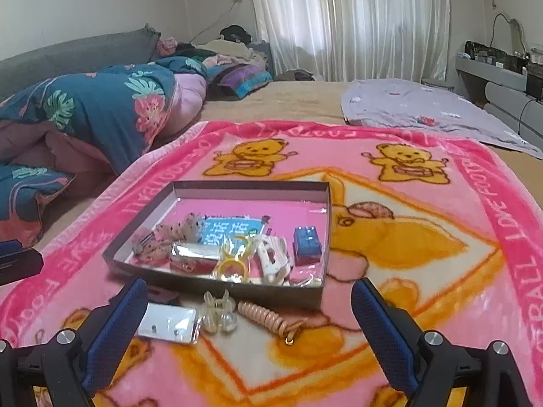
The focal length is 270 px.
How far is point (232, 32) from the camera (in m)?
2.38
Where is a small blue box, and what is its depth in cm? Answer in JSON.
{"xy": [307, 243], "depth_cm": 33.1}
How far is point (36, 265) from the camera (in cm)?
14.2
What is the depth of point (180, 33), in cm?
232.2
